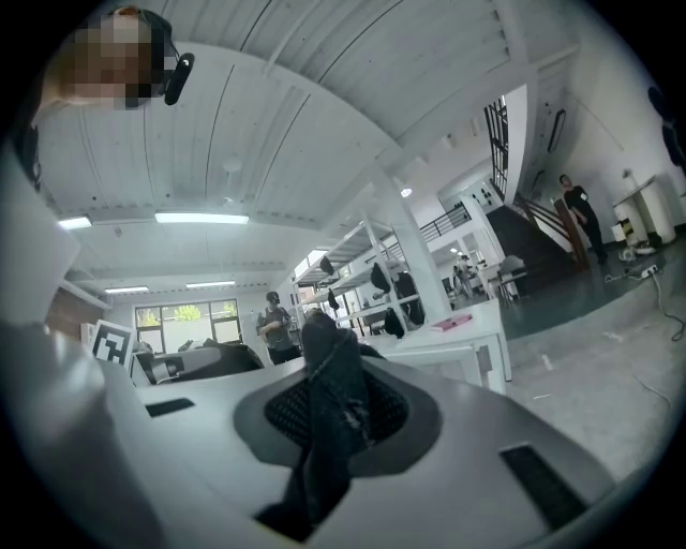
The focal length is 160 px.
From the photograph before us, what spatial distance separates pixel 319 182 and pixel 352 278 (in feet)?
4.936

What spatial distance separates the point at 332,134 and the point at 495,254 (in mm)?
3517

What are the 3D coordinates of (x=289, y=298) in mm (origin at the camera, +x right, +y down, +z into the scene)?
(-2141, 882, 5846)

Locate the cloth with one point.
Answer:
(333, 399)

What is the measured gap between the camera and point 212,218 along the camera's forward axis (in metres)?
1.580

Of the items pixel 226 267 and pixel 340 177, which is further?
pixel 226 267

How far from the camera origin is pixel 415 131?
150.2 centimetres

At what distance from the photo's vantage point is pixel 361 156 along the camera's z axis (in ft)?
6.119

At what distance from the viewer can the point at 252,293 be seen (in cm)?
531.2

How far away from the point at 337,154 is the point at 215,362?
2.297 meters

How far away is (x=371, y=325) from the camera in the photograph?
2638 mm

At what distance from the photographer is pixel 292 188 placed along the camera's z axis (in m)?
2.079

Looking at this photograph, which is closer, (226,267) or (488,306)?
(488,306)

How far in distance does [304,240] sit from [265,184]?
1.685 meters

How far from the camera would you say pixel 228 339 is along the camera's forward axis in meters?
4.450

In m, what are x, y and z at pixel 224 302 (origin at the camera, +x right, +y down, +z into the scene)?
(-4.190, 0.949, 4.712)

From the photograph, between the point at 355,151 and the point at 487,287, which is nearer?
the point at 355,151

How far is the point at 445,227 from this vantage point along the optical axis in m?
6.747
